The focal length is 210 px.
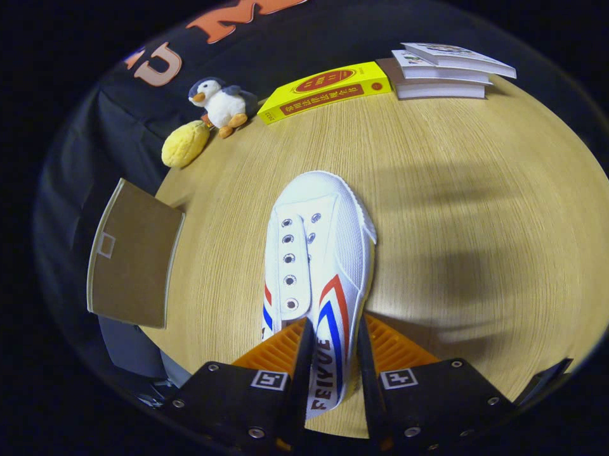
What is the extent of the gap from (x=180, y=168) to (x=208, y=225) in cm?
43.6

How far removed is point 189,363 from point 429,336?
34.5cm

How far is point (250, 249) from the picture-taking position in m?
0.249

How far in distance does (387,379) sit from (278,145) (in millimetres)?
362

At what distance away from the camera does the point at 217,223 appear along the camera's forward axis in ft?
1.027

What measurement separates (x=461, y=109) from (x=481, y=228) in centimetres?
21.9

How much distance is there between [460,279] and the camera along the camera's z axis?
4.99 inches

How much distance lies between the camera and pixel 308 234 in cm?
16.4

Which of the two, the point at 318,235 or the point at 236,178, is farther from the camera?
the point at 236,178

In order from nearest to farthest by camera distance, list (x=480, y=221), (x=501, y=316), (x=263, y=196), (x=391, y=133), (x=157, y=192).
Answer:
(x=501, y=316) < (x=480, y=221) < (x=391, y=133) < (x=263, y=196) < (x=157, y=192)

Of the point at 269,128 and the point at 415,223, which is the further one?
the point at 269,128

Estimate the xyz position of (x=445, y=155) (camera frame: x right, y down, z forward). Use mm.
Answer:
(149, -95, 177)

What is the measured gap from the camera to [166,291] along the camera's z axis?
0.307 metres

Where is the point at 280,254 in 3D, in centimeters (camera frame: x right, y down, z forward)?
(-1.9, 2.3, 16.1)

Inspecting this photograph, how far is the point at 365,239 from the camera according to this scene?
15.1 centimetres

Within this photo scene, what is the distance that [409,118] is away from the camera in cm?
22.3

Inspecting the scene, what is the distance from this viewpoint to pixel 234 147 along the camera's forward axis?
1.379 ft
